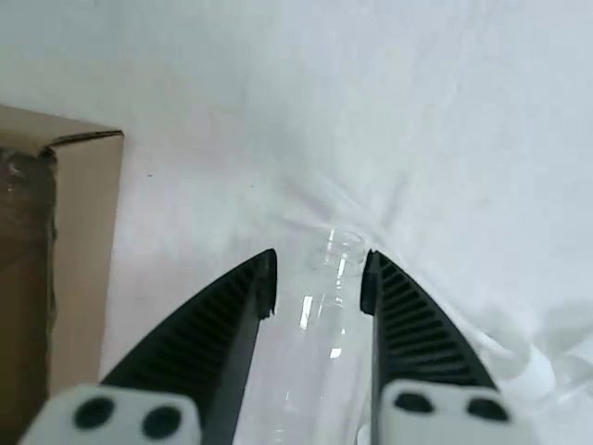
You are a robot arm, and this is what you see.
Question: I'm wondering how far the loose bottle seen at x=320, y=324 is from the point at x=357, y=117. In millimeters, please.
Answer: Just about 87 mm.

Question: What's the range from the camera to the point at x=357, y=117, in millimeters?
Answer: Close to 161 mm.

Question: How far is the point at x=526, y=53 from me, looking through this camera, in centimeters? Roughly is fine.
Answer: Roughly 16 cm.

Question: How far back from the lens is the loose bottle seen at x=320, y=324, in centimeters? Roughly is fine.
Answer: That's 18 cm.

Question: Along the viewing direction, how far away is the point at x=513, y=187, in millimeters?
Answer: Roughly 171 mm from the viewpoint.

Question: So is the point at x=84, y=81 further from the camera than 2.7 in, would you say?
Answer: Yes

